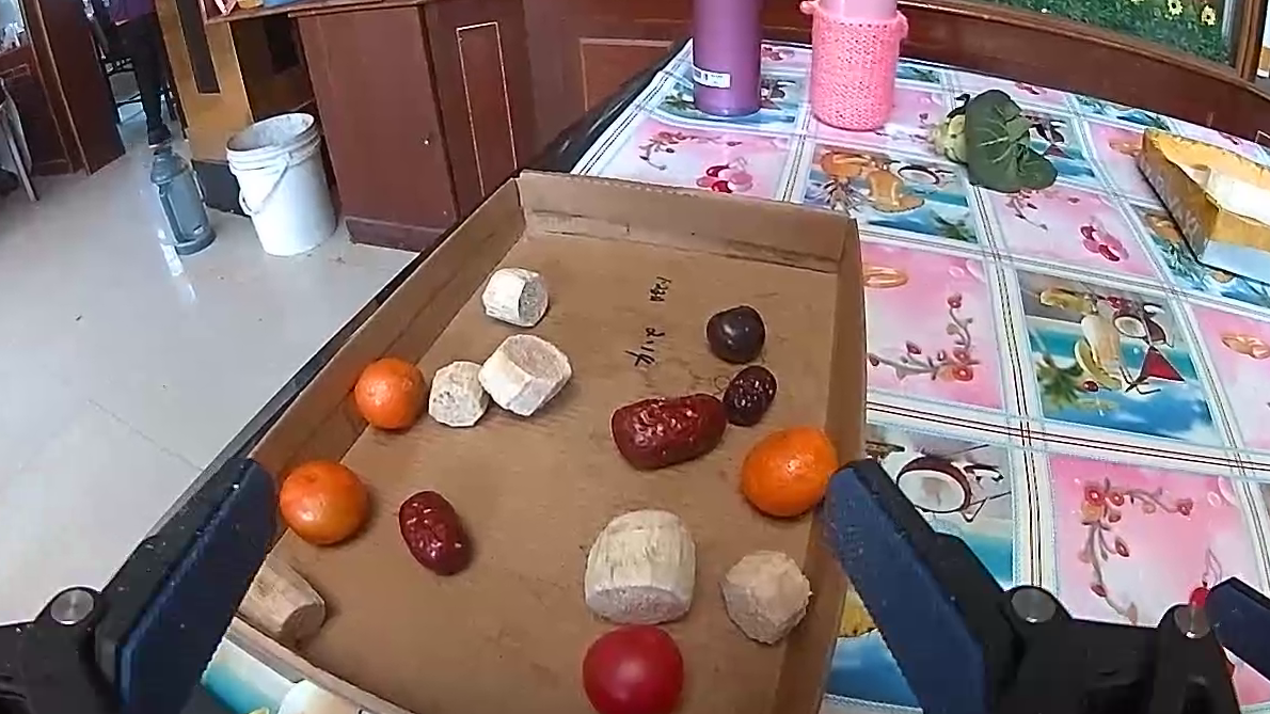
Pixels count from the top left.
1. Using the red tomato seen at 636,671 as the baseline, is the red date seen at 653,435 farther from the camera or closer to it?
farther
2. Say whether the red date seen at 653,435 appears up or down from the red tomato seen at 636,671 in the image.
up
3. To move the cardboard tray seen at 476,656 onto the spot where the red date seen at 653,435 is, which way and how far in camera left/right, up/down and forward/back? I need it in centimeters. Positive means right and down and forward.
(6, -7, 5)
